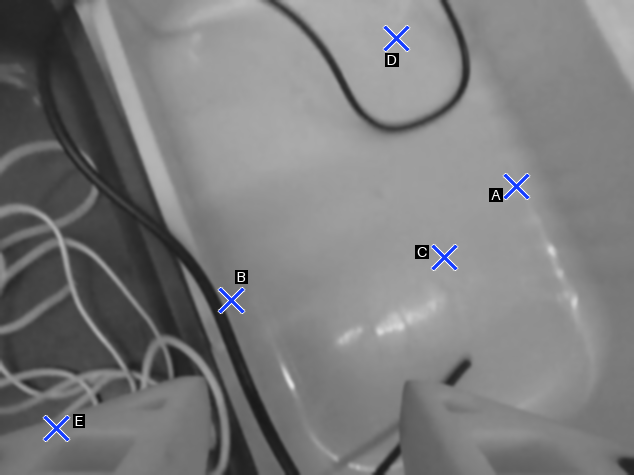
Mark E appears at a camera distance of 7.1 cm.
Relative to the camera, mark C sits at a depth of 21.9 cm.
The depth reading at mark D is 23.2 cm.
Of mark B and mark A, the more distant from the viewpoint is mark A.
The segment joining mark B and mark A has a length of 13.2 cm.
